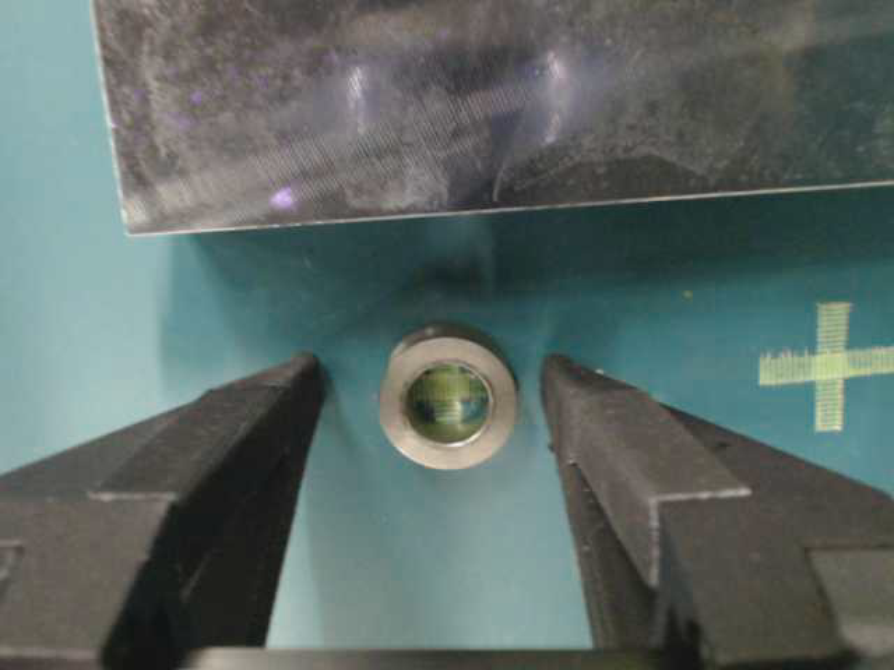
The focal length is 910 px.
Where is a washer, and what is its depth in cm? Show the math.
Location: (450, 397)
Edge pixels: (449, 325), (449, 469)
Size in the image = 469 - 325 = 144 px
Actual size ~ 2.6 cm
Depth = focal length * actual size / size in the image = 910 * 2.6 / 144 = 16.4 cm
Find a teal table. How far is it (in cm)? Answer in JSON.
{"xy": [348, 586], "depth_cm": 18.3}
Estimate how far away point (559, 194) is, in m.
0.136
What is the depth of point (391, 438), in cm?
16.5
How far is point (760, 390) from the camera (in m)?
0.171
